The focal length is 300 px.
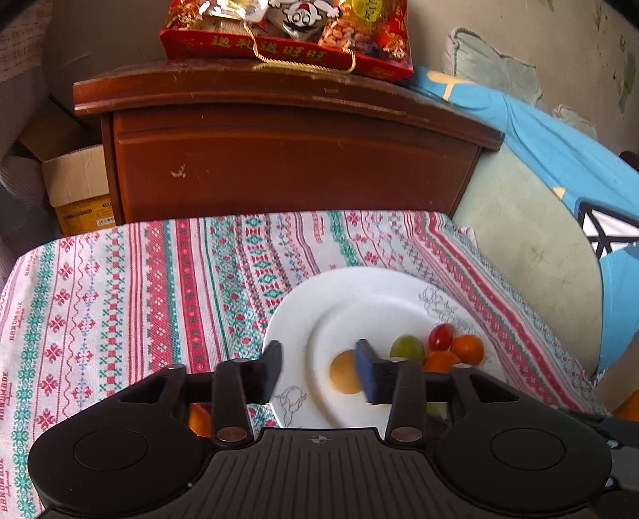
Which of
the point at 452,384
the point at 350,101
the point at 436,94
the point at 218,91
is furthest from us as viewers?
the point at 436,94

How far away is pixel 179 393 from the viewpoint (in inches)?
3.03

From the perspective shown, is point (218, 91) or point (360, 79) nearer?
point (218, 91)

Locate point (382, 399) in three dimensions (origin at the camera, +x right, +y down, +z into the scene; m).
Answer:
(0.023, 0.047, 0.104)

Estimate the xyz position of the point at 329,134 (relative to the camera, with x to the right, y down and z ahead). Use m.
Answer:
(0.008, -0.138, 0.267)

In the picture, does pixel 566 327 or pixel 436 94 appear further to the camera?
pixel 436 94

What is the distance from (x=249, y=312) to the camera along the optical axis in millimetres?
231

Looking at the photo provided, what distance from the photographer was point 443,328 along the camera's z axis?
0.774 feet

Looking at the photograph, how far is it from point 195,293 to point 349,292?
0.132 meters

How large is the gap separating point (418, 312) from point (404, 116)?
197 mm

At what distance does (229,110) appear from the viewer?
0.712 ft

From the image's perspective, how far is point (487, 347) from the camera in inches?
9.46

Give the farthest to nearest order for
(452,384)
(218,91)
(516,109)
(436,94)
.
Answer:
(436,94) → (516,109) → (218,91) → (452,384)

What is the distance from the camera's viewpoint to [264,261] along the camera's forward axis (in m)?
0.272

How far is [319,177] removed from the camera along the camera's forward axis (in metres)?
0.301

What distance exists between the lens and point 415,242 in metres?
0.363

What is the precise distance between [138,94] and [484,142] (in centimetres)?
39.4

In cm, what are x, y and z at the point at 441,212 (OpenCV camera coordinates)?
(18.0, -9.5, 41.2)

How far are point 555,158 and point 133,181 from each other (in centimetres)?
46.8

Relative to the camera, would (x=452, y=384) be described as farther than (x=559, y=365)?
No

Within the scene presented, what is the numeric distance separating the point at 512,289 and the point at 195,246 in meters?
0.368

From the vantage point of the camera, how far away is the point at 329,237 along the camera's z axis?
32.2 centimetres

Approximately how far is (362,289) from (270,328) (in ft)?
0.318
